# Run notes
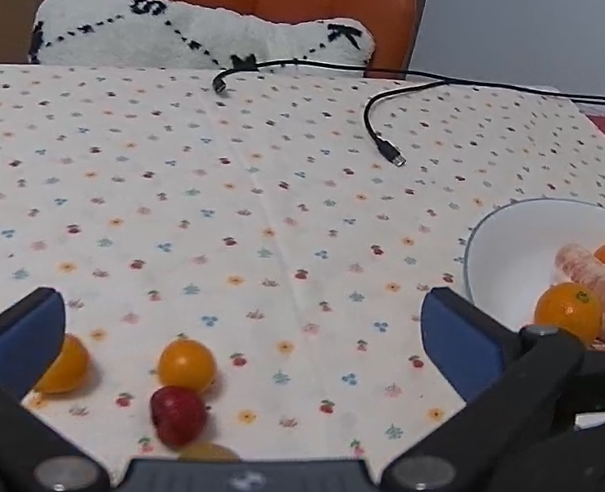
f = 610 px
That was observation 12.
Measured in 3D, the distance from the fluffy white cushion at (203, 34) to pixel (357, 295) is 568 mm.
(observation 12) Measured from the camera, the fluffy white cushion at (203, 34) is 779 mm away.
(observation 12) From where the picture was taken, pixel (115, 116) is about 432 mm away.
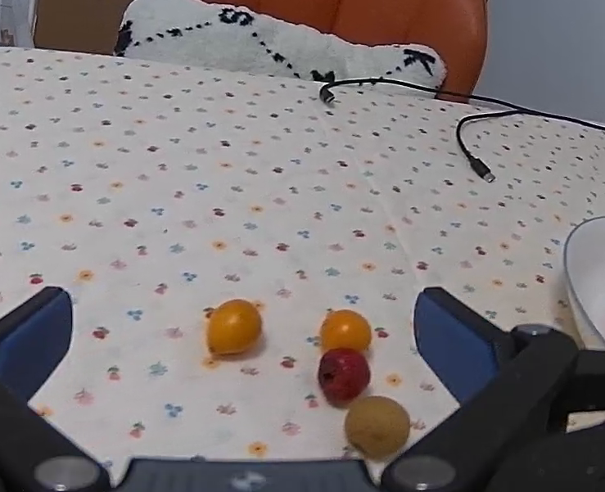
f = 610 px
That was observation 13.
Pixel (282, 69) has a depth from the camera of 827 mm.
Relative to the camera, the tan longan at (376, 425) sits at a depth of 248 mm.
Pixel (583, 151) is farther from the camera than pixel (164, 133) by 165 mm.
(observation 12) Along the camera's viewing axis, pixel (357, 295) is 332 mm out.
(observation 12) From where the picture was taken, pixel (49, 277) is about 293 mm away.
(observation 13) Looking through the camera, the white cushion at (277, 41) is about 830 mm away.
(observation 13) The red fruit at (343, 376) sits 268 mm from the camera.
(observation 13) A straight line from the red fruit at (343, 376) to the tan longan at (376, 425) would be 30 mm long.
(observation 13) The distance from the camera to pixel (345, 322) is 291 mm.
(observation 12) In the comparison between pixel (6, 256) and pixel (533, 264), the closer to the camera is pixel (6, 256).
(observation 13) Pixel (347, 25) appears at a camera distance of 929 mm.
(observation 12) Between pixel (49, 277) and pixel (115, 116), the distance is 180 mm.
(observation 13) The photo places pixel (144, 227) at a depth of 341 mm.
